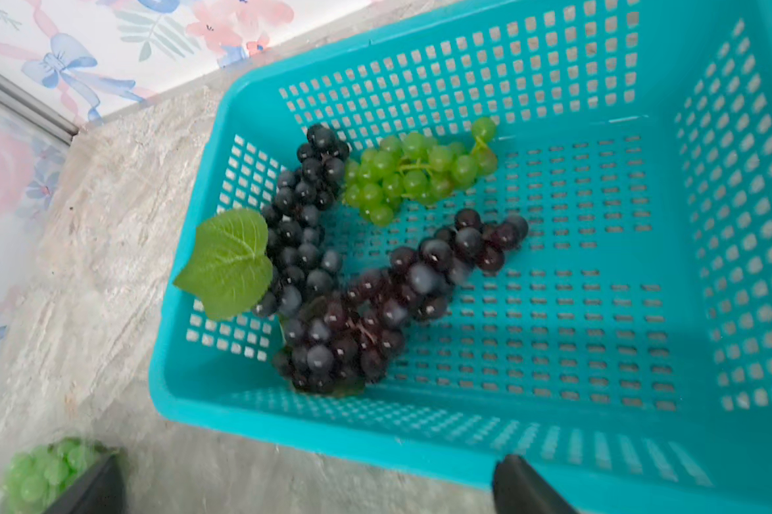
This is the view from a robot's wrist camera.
**Question:** Does the right side of the frame lie nearer to the leaf seen at <226, 275> than the left side does?
**Answer:** No

**Question:** Turning the image 90 degrees counterclockwise, in which half would the leaf seen at <226, 275> land, top or bottom?
**Answer:** Bottom

